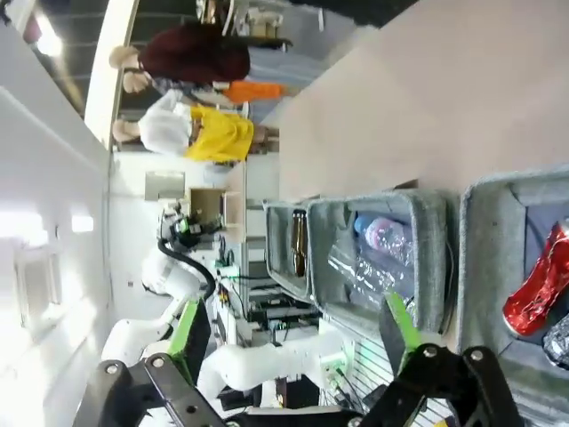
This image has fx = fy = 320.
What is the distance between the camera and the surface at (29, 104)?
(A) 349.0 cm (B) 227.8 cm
B

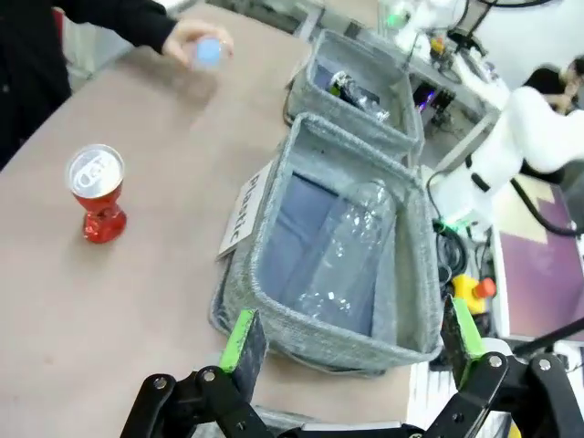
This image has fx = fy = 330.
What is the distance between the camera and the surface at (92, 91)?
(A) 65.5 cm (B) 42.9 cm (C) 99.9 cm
B

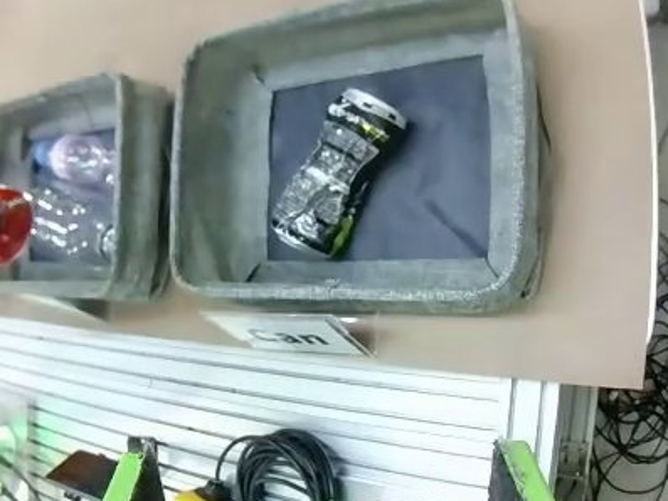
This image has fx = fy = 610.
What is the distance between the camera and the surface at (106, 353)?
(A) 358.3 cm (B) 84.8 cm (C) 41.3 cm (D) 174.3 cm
B

